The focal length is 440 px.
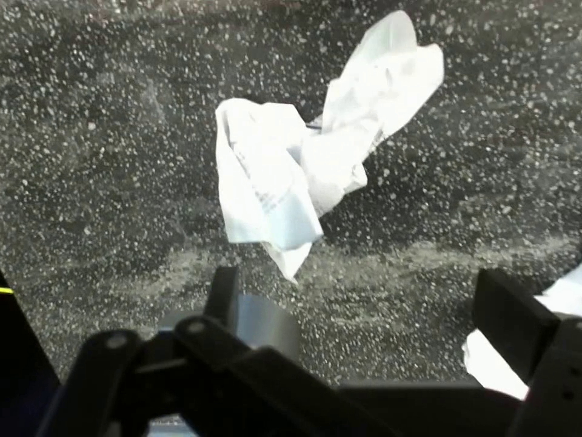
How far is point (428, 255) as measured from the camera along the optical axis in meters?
0.308

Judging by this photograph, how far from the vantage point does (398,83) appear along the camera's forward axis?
22.6 cm

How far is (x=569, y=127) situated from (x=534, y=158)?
2.3 centimetres

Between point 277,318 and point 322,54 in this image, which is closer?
point 322,54

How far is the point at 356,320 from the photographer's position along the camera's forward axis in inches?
13.60

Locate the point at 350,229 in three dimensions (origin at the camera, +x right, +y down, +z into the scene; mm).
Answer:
(40, 7, 302)

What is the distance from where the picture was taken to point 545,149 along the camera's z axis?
0.263 metres

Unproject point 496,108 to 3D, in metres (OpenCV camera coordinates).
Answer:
(0.114, -0.061, 0.253)

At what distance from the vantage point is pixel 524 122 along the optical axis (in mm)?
256

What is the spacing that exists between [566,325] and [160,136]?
23.5 centimetres

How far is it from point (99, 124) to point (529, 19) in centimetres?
24.7

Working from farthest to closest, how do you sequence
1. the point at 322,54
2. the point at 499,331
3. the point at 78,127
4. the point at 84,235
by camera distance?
the point at 84,235 → the point at 78,127 → the point at 322,54 → the point at 499,331

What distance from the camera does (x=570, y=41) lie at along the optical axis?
9.13 inches

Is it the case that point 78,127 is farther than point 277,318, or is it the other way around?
point 277,318

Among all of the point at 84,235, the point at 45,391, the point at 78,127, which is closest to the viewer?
the point at 78,127

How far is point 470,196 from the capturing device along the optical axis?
283 mm

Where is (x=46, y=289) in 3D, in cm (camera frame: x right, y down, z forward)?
(-19.7, 5.8, 35.1)

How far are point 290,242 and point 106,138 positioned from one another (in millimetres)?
141

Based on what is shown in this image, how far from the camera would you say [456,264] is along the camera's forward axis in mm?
311

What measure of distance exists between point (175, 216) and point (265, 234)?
0.309ft

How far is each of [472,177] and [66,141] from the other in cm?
25.7

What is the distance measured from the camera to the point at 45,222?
0.317m

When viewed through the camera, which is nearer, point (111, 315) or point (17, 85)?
point (17, 85)
